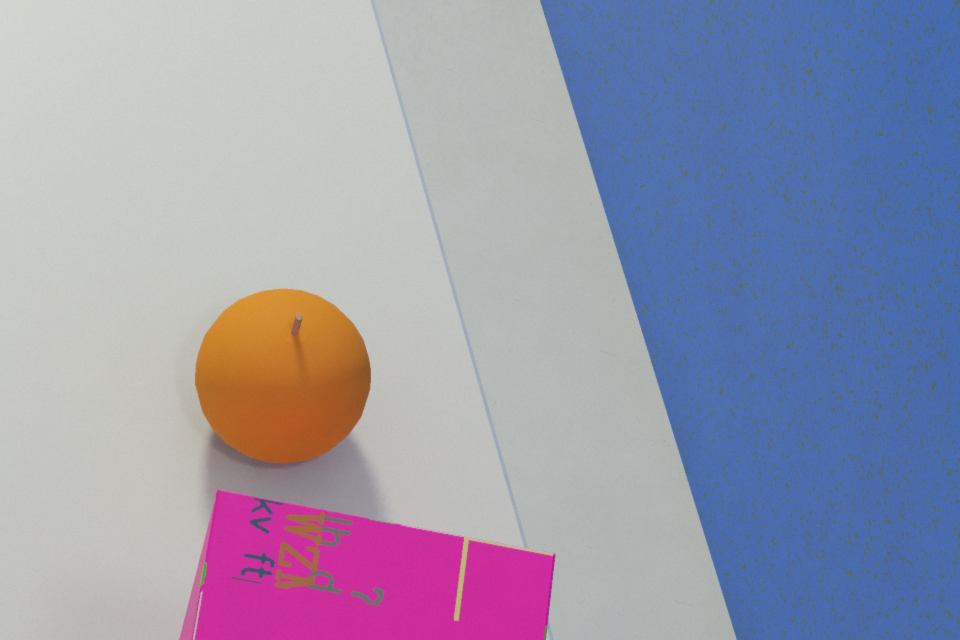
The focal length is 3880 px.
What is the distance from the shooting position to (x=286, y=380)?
4.247ft

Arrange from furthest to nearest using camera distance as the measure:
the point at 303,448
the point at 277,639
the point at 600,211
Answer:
the point at 600,211, the point at 303,448, the point at 277,639

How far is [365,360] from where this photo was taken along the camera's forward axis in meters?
1.316

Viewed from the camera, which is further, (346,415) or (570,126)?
(570,126)

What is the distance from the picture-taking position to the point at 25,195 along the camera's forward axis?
1377 mm

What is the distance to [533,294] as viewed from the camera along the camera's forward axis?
214.6cm

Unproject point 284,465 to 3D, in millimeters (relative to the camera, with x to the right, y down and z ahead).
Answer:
(-67, 50, 1337)

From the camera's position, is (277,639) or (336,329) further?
(336,329)

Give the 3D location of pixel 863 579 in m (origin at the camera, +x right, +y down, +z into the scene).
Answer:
(0.184, 0.125, 1.868)

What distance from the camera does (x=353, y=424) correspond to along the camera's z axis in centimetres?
131.7

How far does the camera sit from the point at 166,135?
1402 millimetres

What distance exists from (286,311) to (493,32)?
951 millimetres

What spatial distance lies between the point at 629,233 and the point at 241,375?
0.870m

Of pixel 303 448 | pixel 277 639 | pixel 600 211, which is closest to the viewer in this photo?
pixel 277 639

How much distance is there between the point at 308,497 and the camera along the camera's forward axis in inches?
52.43

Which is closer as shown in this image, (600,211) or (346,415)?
(346,415)

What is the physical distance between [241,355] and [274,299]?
0.025 meters

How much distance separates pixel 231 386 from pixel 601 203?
907 mm

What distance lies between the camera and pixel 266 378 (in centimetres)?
129.4

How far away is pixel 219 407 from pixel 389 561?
18.7 centimetres

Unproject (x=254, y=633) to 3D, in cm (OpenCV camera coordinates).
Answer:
(-6.5, 9.0, 111.1)

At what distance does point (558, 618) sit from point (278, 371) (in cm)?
76.4

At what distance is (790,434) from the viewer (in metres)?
1.942
